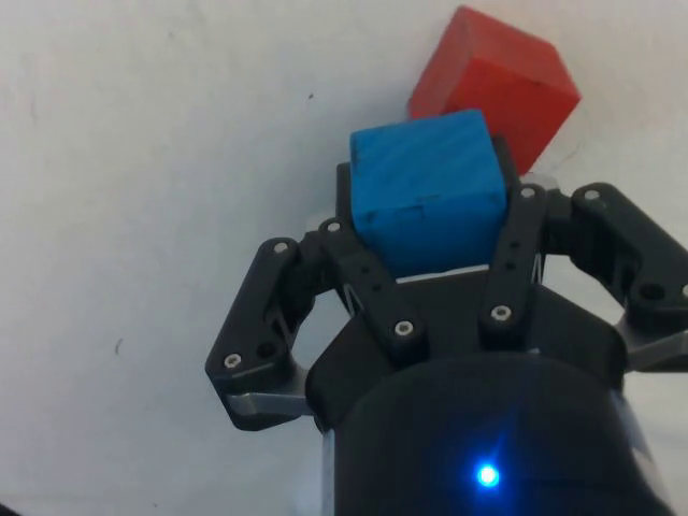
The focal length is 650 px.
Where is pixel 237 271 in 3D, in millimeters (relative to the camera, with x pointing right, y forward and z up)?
(-65, 389, -1)

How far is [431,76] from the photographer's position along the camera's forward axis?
0.289 meters

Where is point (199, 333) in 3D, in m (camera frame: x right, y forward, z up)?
(-0.096, 0.427, -0.042)

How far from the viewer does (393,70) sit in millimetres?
303

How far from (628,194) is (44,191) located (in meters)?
0.310

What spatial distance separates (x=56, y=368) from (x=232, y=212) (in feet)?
0.627

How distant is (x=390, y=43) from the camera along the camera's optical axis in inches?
11.57

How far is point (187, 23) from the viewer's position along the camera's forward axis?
0.288m

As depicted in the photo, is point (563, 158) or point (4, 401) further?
point (4, 401)

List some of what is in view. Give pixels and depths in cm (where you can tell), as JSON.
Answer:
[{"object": "blue cube", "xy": [428, 190]}, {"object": "red cube", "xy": [497, 82], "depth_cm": 25.2}]

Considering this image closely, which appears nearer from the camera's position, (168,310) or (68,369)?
(168,310)

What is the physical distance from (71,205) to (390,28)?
19.4cm

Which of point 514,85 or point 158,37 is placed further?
point 158,37

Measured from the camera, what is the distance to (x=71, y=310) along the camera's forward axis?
16.17 inches

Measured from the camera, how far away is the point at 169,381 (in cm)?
46.1

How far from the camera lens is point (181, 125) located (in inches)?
12.68

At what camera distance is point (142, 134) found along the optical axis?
326 millimetres

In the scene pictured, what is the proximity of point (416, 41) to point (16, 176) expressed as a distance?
0.215 m
